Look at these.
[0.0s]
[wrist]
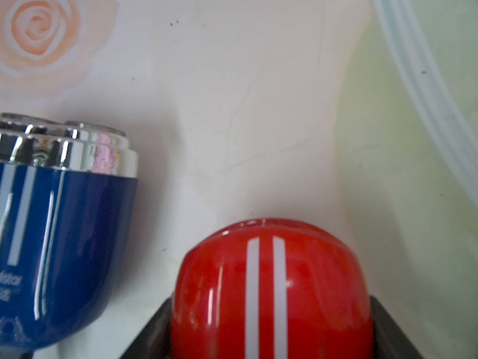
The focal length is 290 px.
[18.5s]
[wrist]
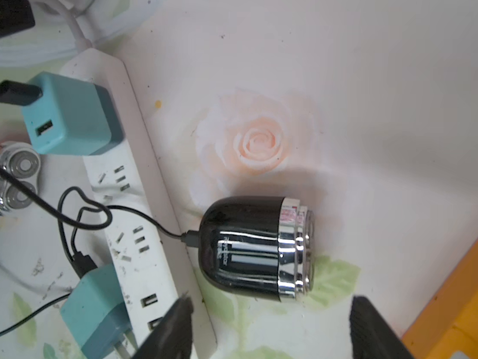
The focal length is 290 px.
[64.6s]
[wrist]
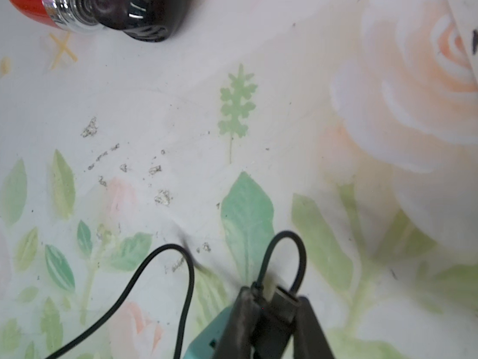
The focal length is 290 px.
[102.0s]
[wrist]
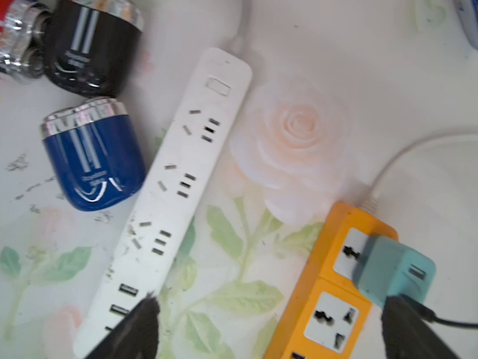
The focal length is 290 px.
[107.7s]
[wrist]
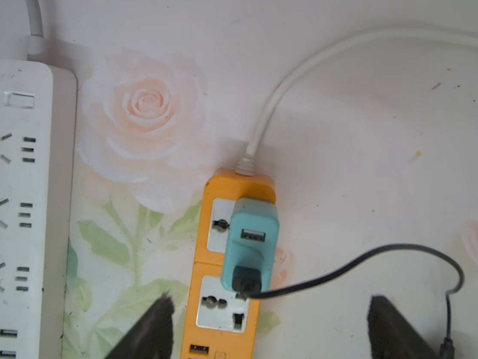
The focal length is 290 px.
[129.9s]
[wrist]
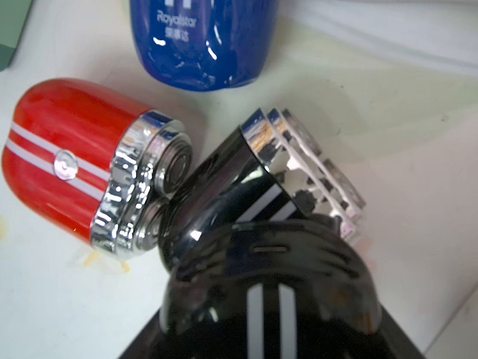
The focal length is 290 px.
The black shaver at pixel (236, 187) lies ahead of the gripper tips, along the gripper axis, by 0.017 metres.
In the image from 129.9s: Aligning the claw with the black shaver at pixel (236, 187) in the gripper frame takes 0.012 metres to the left and 0.033 metres up.
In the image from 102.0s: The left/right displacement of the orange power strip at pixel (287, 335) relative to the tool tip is 0.012 metres to the right.
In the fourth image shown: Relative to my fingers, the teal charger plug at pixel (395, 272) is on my right.
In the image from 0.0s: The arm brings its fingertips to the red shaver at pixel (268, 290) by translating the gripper 0.001 metres to the left, 0.028 metres up and 0.015 metres back.
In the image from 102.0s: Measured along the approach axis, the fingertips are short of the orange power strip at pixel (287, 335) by 0.075 metres.
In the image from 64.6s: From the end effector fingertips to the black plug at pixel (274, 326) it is 0.006 metres.
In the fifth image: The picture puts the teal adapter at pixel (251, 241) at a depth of 0.150 metres.
